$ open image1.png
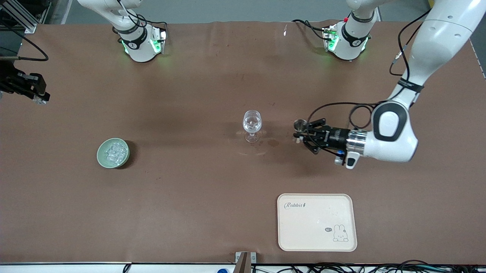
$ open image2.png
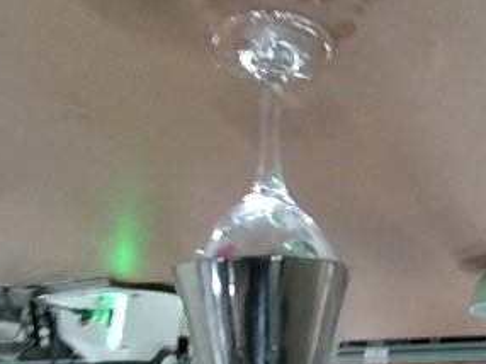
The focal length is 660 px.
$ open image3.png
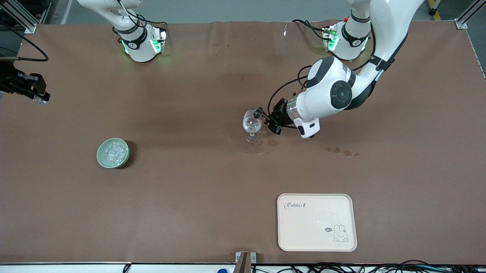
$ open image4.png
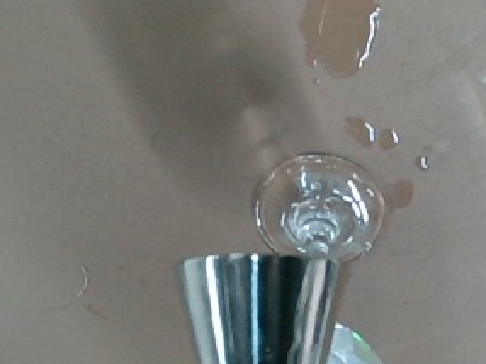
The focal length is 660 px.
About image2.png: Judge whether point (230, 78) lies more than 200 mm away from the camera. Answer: Yes
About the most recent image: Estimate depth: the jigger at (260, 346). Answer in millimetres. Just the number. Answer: 130
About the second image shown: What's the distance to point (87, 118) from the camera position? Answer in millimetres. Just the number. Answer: 473
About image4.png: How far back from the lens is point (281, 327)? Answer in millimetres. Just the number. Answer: 130
